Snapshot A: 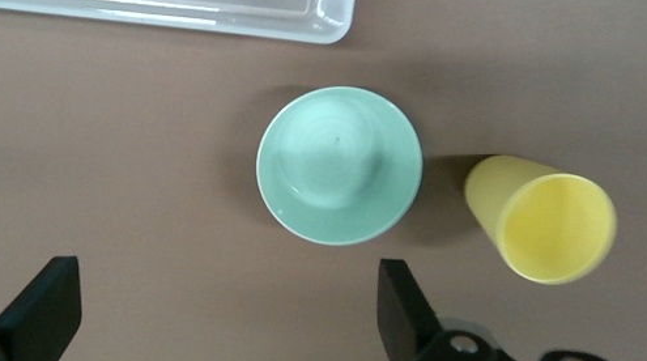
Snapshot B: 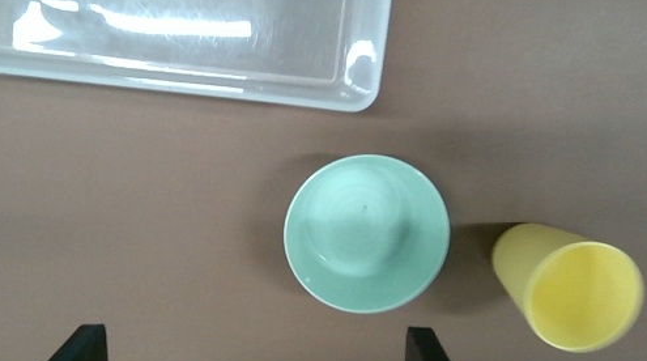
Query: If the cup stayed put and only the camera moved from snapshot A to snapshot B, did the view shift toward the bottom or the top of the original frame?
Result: the top
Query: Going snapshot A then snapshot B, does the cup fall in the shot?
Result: yes
